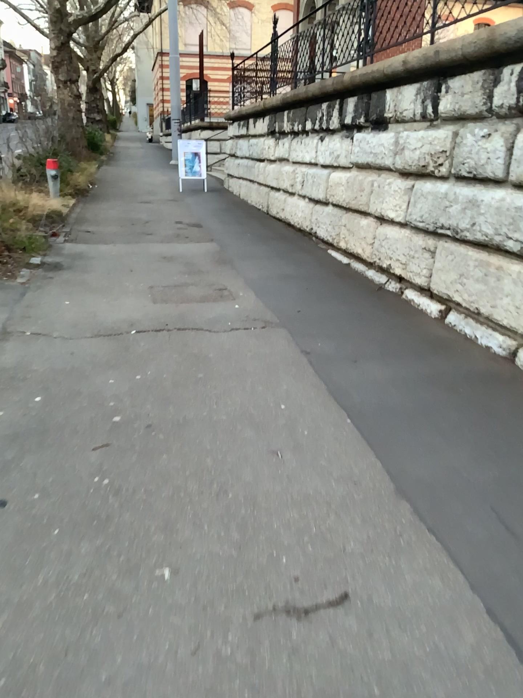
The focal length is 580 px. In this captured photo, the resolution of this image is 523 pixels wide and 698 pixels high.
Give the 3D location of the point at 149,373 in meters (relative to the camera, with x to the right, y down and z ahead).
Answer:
(-0.67, 0.20, 3.54)

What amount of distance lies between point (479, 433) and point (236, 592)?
1.62m

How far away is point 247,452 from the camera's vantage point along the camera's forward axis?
108 inches

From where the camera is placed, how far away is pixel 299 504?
237 centimetres

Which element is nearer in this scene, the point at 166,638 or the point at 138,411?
the point at 166,638

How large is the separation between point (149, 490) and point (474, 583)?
129 cm

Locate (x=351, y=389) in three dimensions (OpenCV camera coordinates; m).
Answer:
(0.53, 0.28, 3.41)

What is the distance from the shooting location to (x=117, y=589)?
1.92 metres

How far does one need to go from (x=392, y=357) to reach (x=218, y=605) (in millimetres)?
2376

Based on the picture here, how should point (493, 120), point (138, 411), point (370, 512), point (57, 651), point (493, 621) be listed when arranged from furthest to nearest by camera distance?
1. point (493, 120)
2. point (138, 411)
3. point (370, 512)
4. point (493, 621)
5. point (57, 651)

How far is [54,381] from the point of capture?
3396 mm

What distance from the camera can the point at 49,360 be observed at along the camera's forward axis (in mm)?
3682

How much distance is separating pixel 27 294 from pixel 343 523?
3.63 meters

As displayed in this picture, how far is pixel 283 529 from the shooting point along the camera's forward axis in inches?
87.5

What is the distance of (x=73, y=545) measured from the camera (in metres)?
2.11

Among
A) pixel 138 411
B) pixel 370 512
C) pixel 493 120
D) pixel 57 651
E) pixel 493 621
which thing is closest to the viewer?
pixel 57 651

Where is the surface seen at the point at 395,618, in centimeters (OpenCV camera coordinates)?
(42, 87, 181)

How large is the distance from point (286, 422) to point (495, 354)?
5.85 ft

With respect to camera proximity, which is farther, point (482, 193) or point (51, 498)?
point (482, 193)

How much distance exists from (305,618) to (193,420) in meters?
1.40

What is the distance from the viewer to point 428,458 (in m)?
2.71

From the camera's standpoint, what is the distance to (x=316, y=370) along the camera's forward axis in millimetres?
3658
